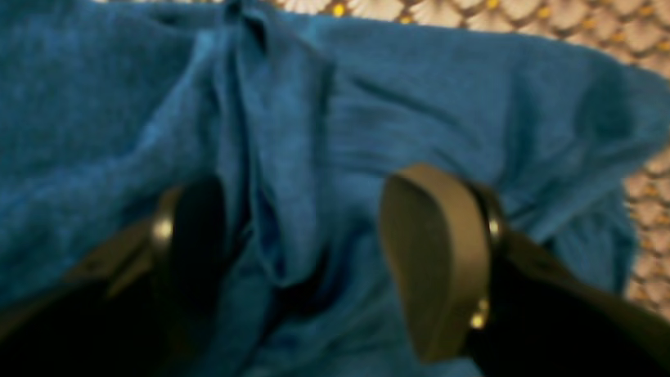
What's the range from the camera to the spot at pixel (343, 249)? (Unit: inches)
About 6.8 inches.
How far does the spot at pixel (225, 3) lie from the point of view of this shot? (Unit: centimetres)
About 17.9 centimetres.
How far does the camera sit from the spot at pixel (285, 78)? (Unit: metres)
About 0.181 metres.
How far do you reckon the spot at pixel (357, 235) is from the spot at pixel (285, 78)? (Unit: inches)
About 2.7 inches.
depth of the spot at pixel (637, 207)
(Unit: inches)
About 13.5 inches.
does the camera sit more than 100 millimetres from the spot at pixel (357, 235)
Yep.
